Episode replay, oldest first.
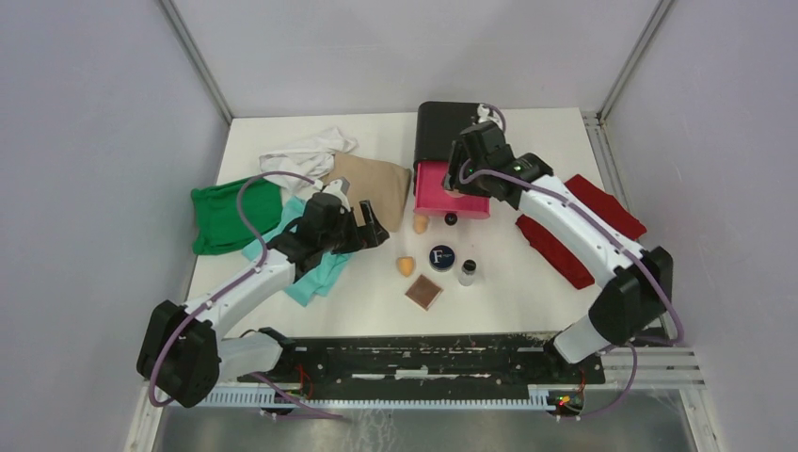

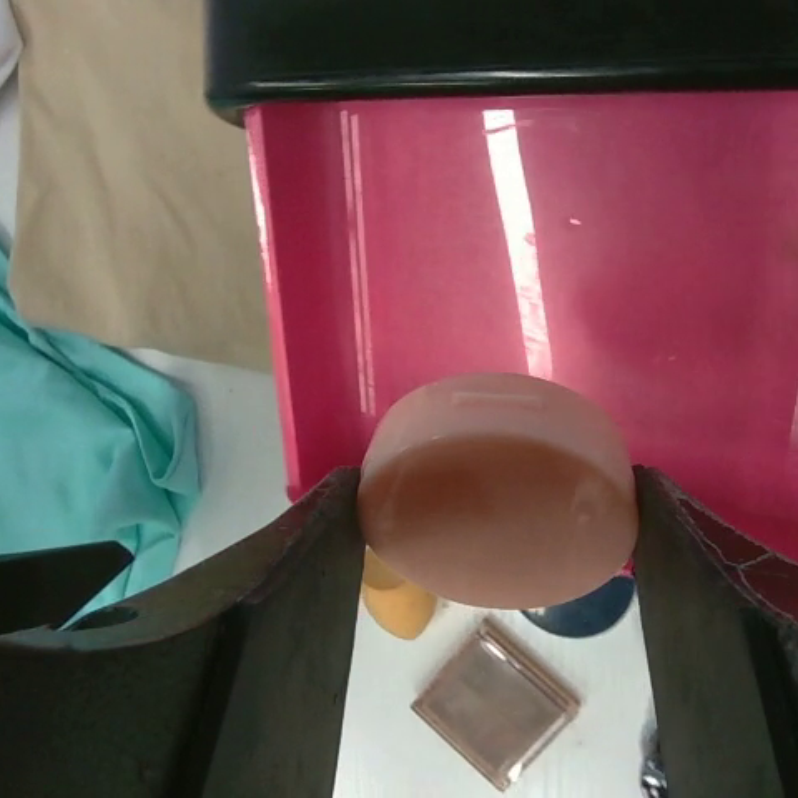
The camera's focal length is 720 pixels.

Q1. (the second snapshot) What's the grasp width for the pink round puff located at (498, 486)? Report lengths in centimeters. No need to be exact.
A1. roughly 5 centimetres

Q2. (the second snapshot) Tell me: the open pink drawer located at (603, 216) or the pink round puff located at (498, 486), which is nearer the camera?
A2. the pink round puff

